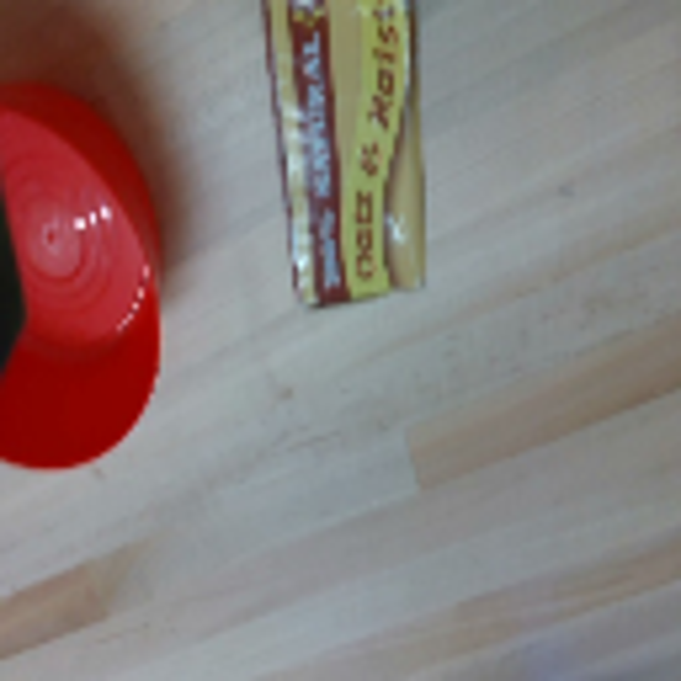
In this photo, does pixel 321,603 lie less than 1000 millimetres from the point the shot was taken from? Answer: yes
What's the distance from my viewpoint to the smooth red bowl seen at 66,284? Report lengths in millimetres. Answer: 310 millimetres
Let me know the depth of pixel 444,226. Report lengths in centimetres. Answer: 30.1 centimetres
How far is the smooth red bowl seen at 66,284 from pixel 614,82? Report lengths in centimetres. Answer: 25.2 centimetres
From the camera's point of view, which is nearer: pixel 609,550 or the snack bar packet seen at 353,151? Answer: the snack bar packet seen at 353,151
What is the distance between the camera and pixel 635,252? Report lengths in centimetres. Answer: 30.7 centimetres
